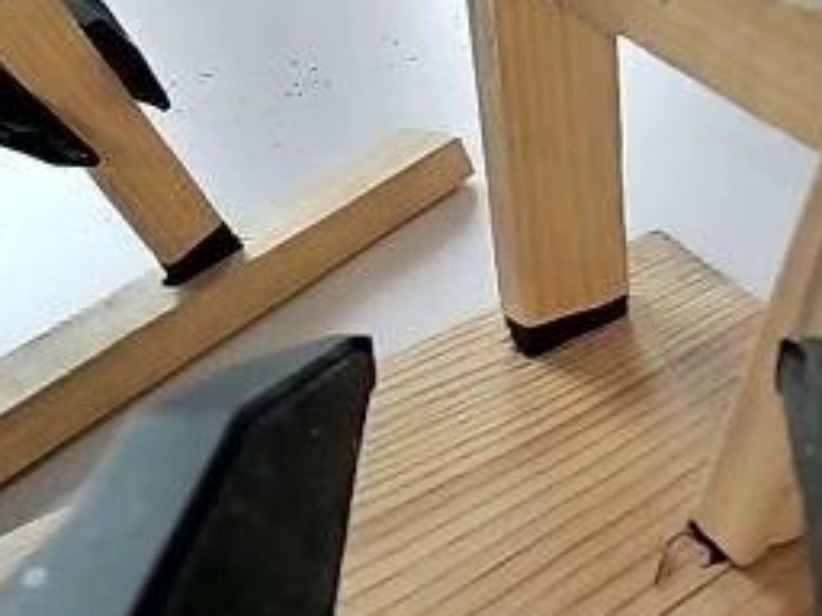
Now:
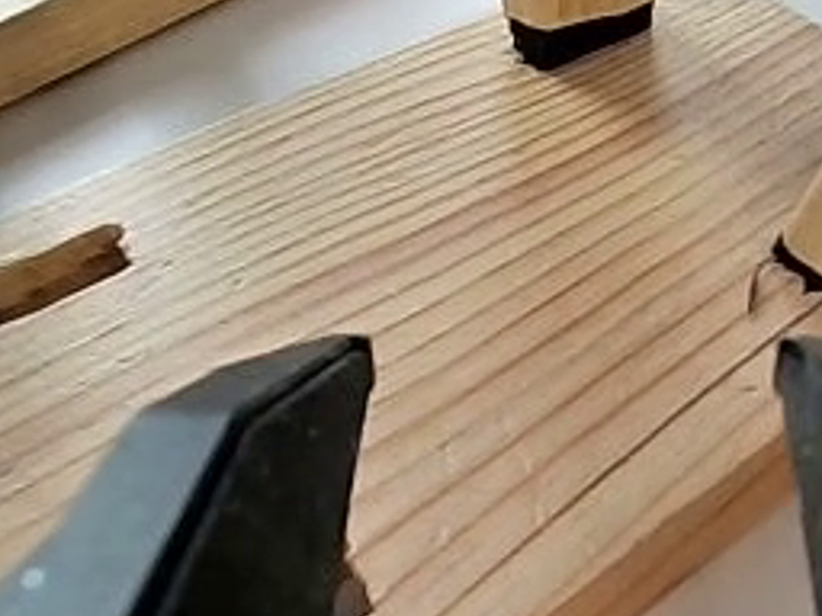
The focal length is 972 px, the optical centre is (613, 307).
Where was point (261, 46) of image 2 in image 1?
hidden
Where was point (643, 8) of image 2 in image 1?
[617, 301]
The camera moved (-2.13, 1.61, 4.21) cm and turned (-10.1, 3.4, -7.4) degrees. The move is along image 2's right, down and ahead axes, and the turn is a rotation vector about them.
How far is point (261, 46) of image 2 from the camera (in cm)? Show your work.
In image 1: hidden, so can't triangulate
Estimated depth ≈ 26.2 cm
